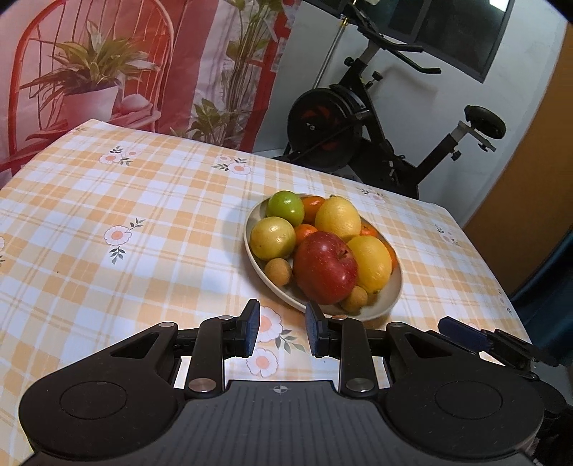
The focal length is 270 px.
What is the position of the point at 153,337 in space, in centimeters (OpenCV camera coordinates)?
(-4.4, 3.3, 8.2)

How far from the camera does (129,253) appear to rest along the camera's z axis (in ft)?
0.778

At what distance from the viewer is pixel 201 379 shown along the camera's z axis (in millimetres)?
63

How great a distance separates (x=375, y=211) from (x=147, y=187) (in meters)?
0.370

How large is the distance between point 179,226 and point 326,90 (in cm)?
124.5

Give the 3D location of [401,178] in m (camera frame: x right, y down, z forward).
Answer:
(0.563, -0.298, 1.130)

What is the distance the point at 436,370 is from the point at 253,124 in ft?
3.476

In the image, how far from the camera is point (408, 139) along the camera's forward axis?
1.273m

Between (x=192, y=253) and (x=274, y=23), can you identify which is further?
(x=274, y=23)

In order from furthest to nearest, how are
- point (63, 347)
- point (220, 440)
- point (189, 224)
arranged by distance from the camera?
point (189, 224) → point (63, 347) → point (220, 440)

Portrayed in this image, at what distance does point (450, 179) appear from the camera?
3.893ft

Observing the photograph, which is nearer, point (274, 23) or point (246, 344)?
point (246, 344)

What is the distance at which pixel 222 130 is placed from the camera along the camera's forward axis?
86.3 cm

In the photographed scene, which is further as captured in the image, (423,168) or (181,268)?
(423,168)

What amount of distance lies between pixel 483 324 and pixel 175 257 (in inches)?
17.25

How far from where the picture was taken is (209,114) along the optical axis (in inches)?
30.08

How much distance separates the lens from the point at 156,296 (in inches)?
8.51

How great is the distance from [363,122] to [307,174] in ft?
2.970

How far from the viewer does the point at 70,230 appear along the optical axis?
0.227 meters

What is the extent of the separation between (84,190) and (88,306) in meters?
0.176

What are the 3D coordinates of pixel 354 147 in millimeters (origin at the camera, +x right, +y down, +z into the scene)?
(368, -474, 1236)

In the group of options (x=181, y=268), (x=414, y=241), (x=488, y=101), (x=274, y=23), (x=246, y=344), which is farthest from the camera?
(x=488, y=101)

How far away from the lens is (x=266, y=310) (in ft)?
0.797
